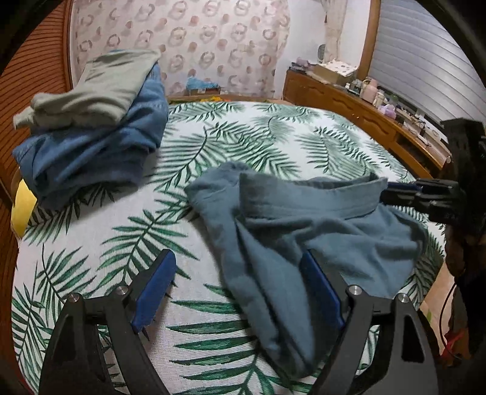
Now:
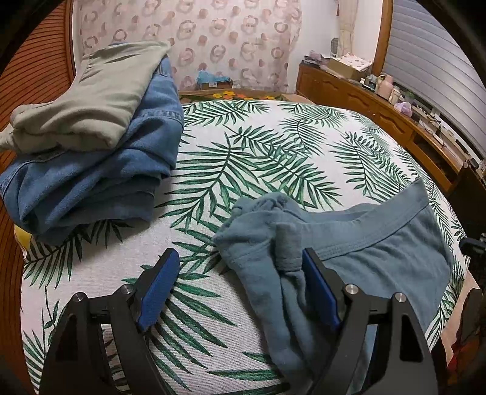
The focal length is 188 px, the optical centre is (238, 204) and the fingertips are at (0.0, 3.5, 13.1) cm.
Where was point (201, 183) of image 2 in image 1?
[180, 161]
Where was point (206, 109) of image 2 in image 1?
[190, 109]
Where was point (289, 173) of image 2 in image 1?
[254, 155]
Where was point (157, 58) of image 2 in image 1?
[150, 64]
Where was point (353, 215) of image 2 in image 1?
[306, 183]
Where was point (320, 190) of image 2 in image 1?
[281, 167]
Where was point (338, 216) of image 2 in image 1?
[292, 182]
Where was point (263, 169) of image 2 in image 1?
[232, 152]
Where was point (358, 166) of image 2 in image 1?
[322, 152]
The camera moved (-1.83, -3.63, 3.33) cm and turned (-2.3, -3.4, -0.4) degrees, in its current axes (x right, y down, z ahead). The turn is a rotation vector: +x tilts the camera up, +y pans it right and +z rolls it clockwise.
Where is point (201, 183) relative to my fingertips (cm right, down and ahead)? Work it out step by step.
Match in image 1: (180, 161)
Lens distortion: small
Without the rotation = (180, 161) rotated by (2.3, 3.4, 0.4) degrees = (192, 153)
Parallax in y = 153 - 183 = -30 px
Pixels from centre = 153 - 204 = -51 px
Depth = (focal length * move down - pixels from centre * move ahead) / parallax = (188 * (-3.63) - (-51) * 3.33) / (-30) = (-682.44 - (-169.83)) / (-30) = -512.61 / (-30) = 17.1 cm
Right of the camera = (x - centre x) * depth / focal length = (201 - 238) * 17.1 / 188 = -3.4 cm
Down from the camera = (y - centre y) * depth / focal length = (183 - 204) * 17.1 / 188 = -1.9 cm
From the fingertips = (right, down, depth) - fingertips = (-3.4, -1.9, 17.1) - (0.0, 3.5, 13.1) = (-3.4, -5.4, 4.0) cm
Is that point where the fingertips would close? no
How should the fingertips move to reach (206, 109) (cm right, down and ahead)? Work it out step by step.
Match in image 1: (190, 109)
Lens distortion: too large to triangulate
Estimated depth ~ 27.2 cm
Right of the camera ~ -5.0 cm
Down from the camera ~ -15.1 cm
From the fingertips = (right, down, depth) - fingertips = (-5.0, -15.1, 27.2) - (0.0, 3.5, 13.1) = (-5.0, -18.6, 14.1) cm
Is that point where the fingertips would close? no
